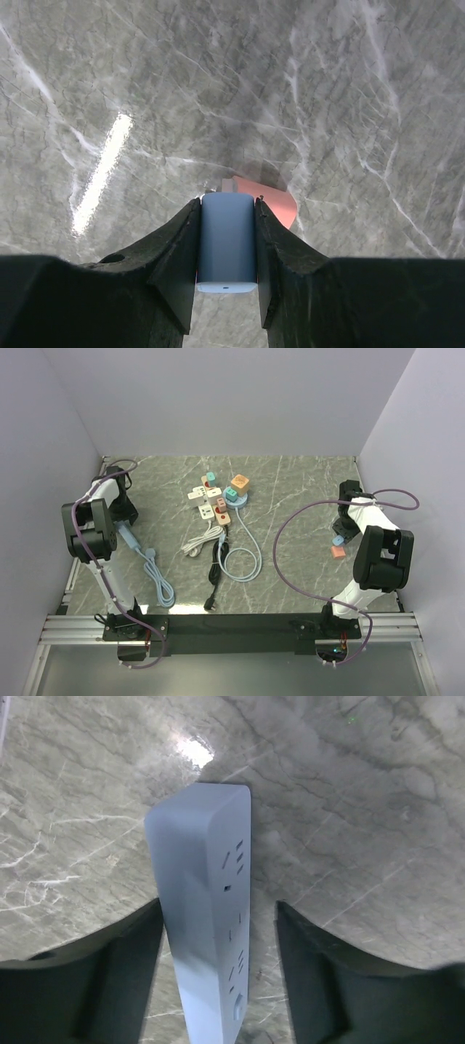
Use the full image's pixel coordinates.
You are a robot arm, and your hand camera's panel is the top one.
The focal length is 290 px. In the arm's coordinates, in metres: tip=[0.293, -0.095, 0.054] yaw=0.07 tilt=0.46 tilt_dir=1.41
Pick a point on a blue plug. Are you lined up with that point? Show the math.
Blue plug: at (226, 243)
Going straight down, the gripper lands at: (227, 207)
Offset right in the picture ≈ -0.002 m
Offset up in the picture ≈ -0.001 m
Picture right, in the arm's axes = (cos(yaw), sin(yaw)) = (cos(0.07), sin(0.07)) = (0.998, 0.070)
Picture up, in the arm's axes = (-sin(yaw), cos(yaw)) = (-0.070, 0.998)
Move = offset right * picture right + offset up * picture up = -0.002 * (0.998, 0.070) + (-0.001) * (-0.070, 0.998) = (-0.002, -0.001) m
Goal = tip + move = (0.293, -0.095) + (-0.002, -0.001) = (0.291, -0.096) m
Length of the move = sqrt((-0.002)^2 + (-0.001)^2) = 0.002 m
Lined up (within 0.02 m)? 0.002 < 0.02, so yes
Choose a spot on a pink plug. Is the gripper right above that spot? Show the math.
Pink plug: at (272, 197)
Going straight down, the gripper lands at: (227, 207)
Offset right in the picture ≈ 0.031 m
Offset up in the picture ≈ -0.012 m, ignoring height (the point only appears above the landing spot because of the viewpoint)
Picture right, in the arm's axes = (cos(yaw), sin(yaw)) = (cos(0.07), sin(0.07)) = (0.998, 0.070)
Picture up, in the arm's axes = (-sin(yaw), cos(yaw)) = (-0.070, 0.998)
Move = offset right * picture right + offset up * picture up = 0.031 * (0.998, 0.070) + (-0.012) * (-0.070, 0.998) = (0.032, -0.010) m
Goal = tip + move = (0.293, -0.095) + (0.032, -0.010) = (0.325, -0.105) m
Length of the move = sqrt(0.032^2 + (-0.010)^2) = 0.034 m
Lined up (within 0.02 m)? 0.034 >= 0.02, so no
